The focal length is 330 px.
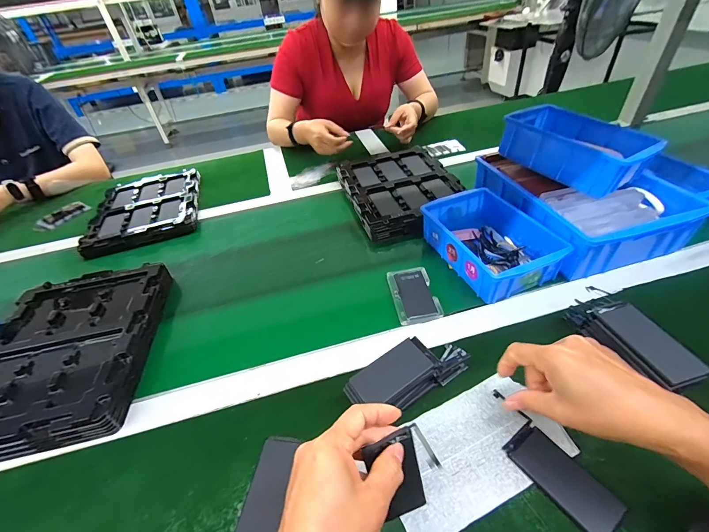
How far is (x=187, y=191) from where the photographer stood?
75.6 cm

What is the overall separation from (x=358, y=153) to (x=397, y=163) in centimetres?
16.9

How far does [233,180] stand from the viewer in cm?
83.2

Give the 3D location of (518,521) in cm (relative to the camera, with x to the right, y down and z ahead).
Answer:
(14.2, 22.1, 28.6)

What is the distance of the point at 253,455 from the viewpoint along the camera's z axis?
34.5 centimetres

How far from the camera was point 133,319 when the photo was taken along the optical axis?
0.46 m

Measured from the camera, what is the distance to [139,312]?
46.8 centimetres

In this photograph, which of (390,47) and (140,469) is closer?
(140,469)

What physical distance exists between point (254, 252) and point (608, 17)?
1411 millimetres

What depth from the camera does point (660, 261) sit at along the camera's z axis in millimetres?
507

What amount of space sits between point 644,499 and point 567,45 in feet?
4.90

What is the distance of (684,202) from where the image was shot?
0.49 metres

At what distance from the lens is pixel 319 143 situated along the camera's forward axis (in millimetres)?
792

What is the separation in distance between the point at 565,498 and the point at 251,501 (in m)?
0.28

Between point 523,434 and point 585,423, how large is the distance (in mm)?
94

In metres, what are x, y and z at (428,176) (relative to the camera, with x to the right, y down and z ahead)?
(0.154, -0.188, 0.691)

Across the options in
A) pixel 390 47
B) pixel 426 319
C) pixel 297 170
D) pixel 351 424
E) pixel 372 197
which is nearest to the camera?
pixel 351 424

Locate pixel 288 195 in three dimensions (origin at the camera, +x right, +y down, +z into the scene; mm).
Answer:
(-149, -159, 745)

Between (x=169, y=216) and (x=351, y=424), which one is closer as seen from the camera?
(x=351, y=424)

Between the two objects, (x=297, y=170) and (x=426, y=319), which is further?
(x=297, y=170)

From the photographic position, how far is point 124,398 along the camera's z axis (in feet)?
1.30

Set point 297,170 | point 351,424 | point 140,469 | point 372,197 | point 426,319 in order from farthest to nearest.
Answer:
point 297,170 > point 372,197 > point 426,319 > point 140,469 > point 351,424

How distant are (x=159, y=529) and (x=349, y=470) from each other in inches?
8.80
